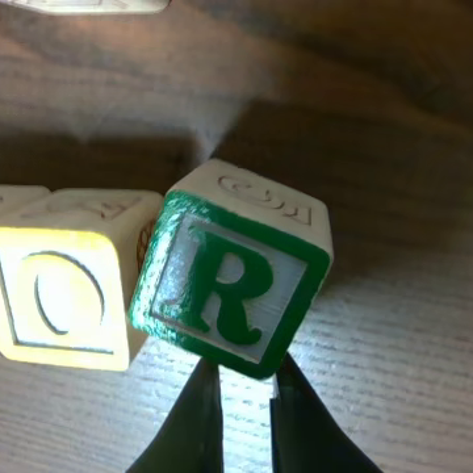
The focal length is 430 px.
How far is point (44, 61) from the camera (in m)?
0.10
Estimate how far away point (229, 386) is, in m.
0.12
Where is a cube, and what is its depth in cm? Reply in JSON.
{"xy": [61, 250], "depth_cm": 7.9}
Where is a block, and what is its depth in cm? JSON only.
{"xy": [239, 256], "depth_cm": 7.2}
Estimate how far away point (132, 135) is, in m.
0.10
